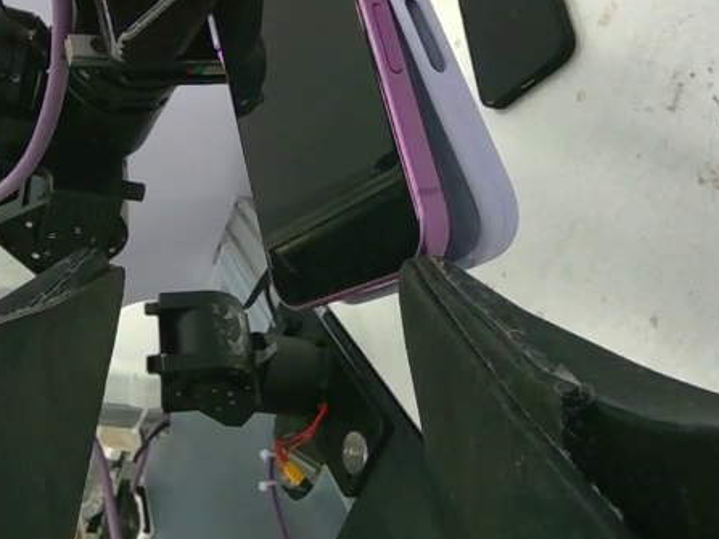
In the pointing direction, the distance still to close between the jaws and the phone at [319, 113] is four centimetres.
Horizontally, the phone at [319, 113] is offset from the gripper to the right.
